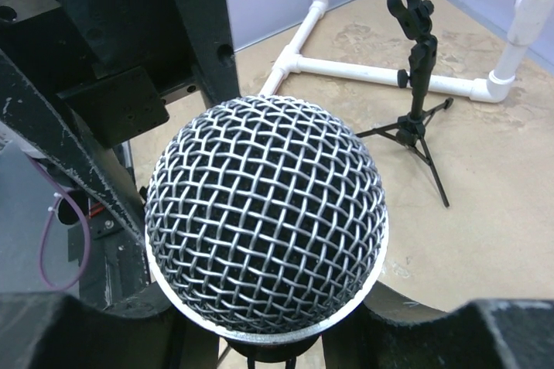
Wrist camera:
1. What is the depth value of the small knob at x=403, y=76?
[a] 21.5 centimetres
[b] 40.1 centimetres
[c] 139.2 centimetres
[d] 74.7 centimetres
b
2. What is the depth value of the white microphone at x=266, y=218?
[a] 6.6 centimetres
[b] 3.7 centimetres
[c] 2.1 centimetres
a
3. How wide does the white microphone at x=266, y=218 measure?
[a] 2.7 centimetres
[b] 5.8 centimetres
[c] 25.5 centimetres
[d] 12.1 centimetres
b
